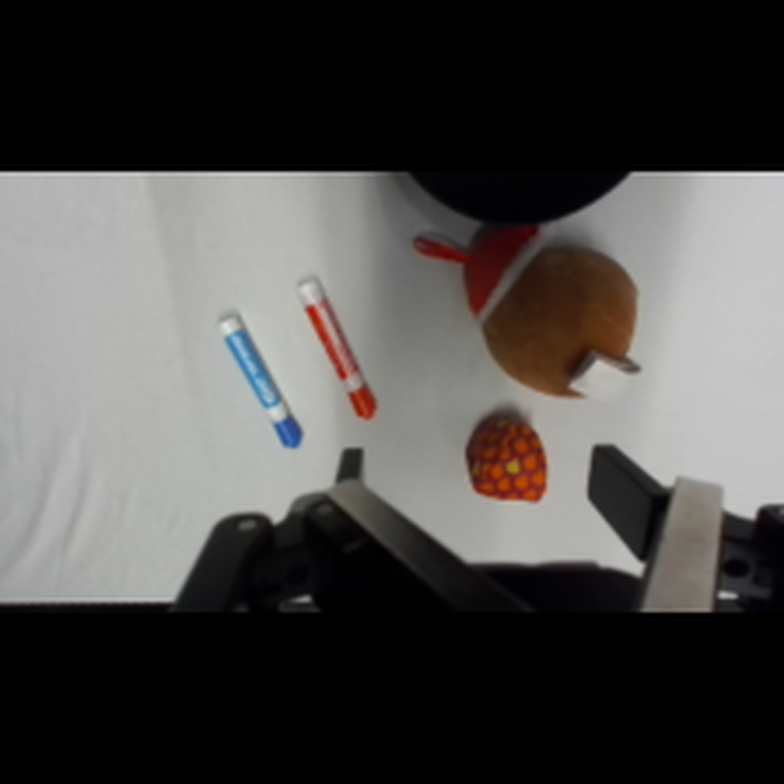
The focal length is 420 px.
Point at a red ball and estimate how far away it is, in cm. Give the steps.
Location: (509, 456)
Edge pixels: (467, 456), (544, 456)
Span in pixels = 544 - 467 = 77 px
Real span ≈ 6.0 cm
Distance = focal length * real span / span in pixels = 420 * 6.0 / 77 = 32.7 cm
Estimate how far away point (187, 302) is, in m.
0.345
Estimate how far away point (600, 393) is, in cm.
26.5
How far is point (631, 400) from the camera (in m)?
0.364
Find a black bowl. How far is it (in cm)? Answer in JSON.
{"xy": [509, 194], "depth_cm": 28.8}
